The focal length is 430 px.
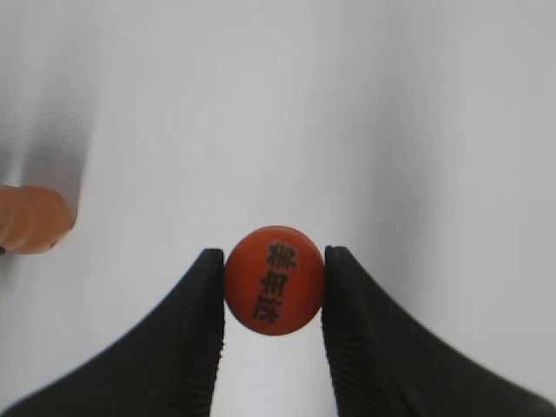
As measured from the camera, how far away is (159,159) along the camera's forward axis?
397 mm

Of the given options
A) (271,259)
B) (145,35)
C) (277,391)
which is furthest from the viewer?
(145,35)

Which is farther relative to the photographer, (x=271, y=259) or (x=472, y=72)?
(x=472, y=72)

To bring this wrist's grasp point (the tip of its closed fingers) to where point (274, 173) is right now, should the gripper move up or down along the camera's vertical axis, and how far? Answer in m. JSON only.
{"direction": "up", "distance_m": 0.043}

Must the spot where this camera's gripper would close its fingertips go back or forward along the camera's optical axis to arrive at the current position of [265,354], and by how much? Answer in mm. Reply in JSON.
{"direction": "forward", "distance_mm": 250}

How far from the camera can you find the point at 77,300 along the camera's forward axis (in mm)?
389

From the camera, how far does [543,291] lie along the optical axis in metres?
0.361

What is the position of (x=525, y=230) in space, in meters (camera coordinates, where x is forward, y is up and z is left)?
(0.367, -0.032, -0.209)

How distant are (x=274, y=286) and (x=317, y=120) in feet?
0.957

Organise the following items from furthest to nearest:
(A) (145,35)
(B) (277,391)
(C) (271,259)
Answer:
(A) (145,35), (B) (277,391), (C) (271,259)

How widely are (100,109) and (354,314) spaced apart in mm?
385

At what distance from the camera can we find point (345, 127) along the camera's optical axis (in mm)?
387

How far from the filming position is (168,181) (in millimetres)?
394

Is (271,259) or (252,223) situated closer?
(271,259)

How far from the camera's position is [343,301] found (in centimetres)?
9.3

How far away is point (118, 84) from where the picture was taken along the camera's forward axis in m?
0.408

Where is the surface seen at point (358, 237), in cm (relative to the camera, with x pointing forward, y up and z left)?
(37.6, -4.0, -6.9)

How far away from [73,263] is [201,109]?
0.184 metres

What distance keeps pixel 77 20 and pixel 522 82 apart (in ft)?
1.375

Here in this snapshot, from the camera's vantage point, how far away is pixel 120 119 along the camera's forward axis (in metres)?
0.404

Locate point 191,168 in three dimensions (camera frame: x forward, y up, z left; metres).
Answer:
(0.394, 0.022, 0.082)

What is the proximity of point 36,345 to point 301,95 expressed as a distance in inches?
13.03

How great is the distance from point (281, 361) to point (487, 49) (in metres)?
0.331

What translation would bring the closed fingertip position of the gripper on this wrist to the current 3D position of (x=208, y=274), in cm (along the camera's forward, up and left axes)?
(-2.2, 0.6, 1.6)

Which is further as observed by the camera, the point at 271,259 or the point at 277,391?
the point at 277,391

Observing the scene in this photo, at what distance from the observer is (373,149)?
1.256ft

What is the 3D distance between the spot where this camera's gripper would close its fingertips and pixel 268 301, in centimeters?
0.8
